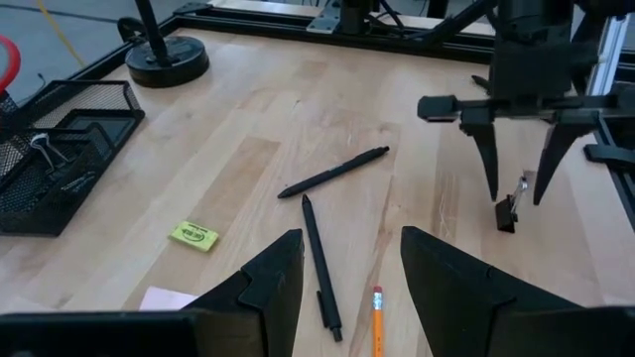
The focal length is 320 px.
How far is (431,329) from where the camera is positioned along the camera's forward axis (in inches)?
3.30

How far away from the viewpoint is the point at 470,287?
0.211ft

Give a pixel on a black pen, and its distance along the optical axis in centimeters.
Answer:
[319,263], 27.9 centimeters

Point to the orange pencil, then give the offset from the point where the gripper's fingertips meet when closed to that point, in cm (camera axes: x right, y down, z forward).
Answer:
(377, 317), offset (3.4, 8.6, 13.7)

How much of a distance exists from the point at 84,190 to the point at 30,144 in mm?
69

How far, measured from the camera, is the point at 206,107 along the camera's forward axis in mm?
456

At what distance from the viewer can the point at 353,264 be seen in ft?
0.929

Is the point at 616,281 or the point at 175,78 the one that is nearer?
the point at 616,281

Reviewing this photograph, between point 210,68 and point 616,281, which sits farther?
point 210,68

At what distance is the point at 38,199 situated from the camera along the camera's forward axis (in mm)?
332

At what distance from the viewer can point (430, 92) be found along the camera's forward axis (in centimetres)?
47.0

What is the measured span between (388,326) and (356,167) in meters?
0.177

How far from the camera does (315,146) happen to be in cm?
39.3

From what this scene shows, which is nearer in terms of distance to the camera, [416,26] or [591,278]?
[591,278]

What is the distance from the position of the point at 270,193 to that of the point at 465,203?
203mm

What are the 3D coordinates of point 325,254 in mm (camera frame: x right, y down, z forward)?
(5, 65, 291)

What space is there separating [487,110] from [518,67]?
40 millimetres

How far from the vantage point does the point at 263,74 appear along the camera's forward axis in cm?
51.7

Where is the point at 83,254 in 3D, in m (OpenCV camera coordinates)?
(-0.220, 0.067, 0.296)
